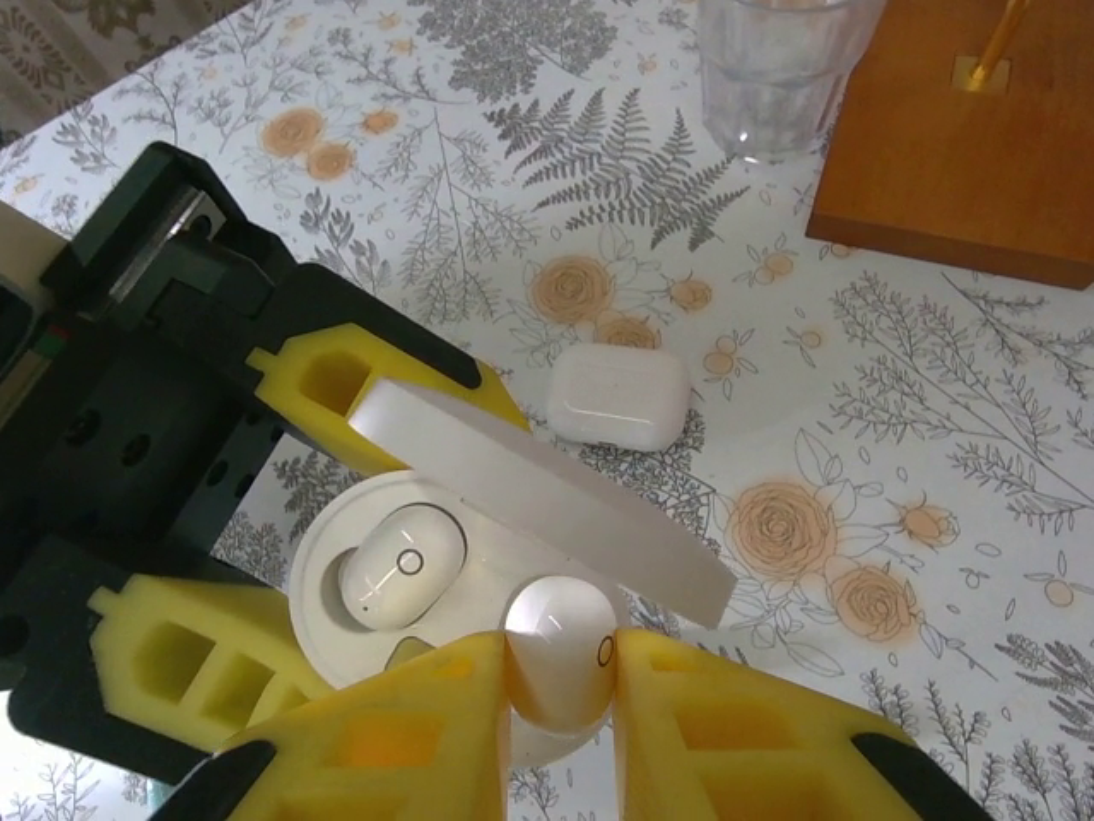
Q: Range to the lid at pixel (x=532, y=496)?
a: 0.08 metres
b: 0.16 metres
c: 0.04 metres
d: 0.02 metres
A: a
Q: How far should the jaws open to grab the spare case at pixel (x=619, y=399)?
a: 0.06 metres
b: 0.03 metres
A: a
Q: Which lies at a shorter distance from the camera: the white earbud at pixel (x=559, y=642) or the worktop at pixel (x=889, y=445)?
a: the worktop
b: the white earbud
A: b
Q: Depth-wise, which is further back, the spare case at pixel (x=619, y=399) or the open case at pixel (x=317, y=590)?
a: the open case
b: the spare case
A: b
